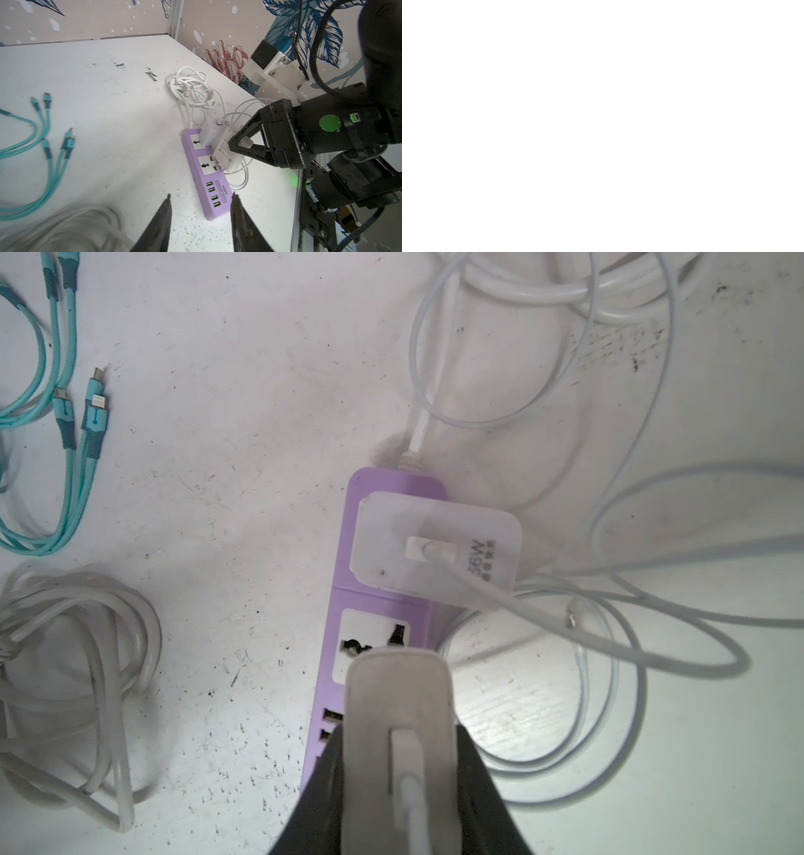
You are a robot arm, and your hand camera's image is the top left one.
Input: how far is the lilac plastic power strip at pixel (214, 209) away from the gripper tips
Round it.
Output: About 15cm.
